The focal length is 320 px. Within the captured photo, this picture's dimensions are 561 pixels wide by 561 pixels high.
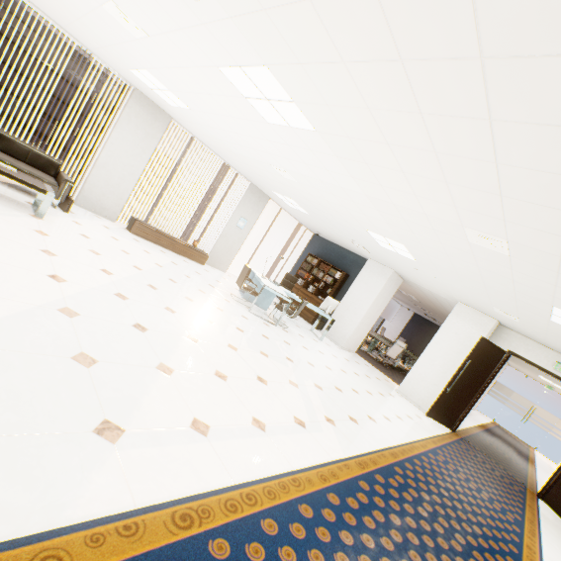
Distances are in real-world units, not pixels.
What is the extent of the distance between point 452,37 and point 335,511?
3299mm

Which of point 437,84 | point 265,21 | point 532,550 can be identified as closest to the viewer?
point 437,84

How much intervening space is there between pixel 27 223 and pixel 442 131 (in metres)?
5.27

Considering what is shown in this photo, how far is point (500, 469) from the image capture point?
742 centimetres

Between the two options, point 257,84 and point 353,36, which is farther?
point 257,84

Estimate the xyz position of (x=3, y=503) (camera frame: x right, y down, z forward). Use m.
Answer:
(-1.18, 0.95, 1.28)

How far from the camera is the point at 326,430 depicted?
12.6 ft

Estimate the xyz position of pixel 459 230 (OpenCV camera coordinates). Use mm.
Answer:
(2296, -643, 4204)

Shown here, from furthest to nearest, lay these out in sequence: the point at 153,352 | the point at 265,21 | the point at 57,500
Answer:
the point at 153,352 → the point at 265,21 → the point at 57,500

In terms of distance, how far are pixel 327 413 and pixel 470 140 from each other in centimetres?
357

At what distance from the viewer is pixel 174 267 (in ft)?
23.7

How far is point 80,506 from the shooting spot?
145 centimetres

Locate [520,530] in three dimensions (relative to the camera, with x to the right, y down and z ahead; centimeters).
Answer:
(338, 354, 455)

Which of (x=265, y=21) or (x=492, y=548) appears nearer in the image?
(x=265, y=21)

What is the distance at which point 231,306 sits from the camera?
6.94 meters

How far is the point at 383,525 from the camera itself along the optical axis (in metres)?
2.73

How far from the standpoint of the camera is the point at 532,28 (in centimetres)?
153

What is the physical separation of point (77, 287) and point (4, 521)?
107 inches

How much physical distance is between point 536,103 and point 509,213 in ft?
4.93

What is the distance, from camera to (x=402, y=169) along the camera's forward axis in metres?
3.55

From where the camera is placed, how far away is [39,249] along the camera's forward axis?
12.5 ft

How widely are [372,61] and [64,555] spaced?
10.6 ft

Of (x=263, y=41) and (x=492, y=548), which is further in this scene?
(x=492, y=548)
